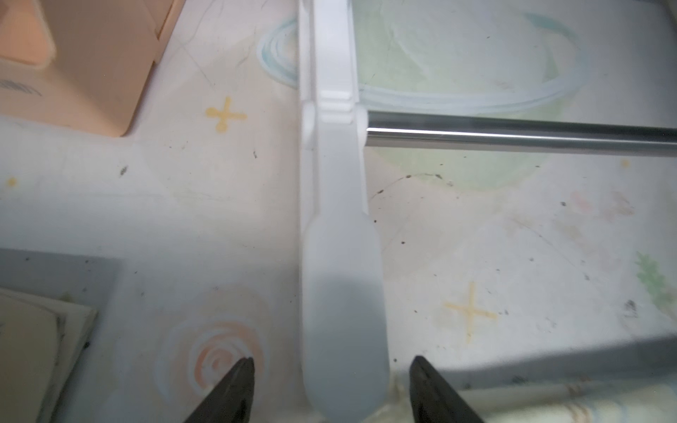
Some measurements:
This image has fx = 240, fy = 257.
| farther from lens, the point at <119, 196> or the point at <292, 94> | The point at <292, 94> |
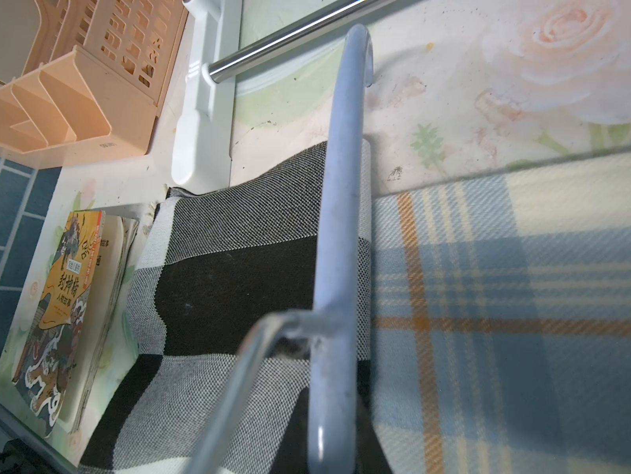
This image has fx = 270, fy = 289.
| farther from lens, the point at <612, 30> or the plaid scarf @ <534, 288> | The point at <612, 30> |
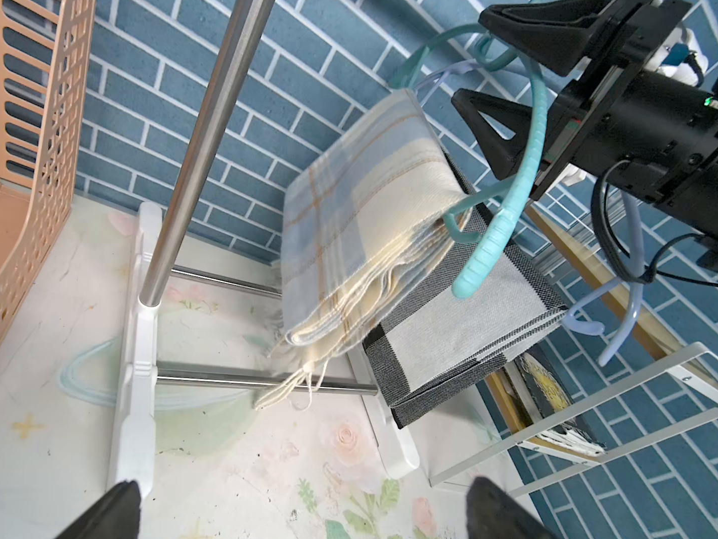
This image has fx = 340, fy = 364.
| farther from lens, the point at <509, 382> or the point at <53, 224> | The point at <509, 382> |
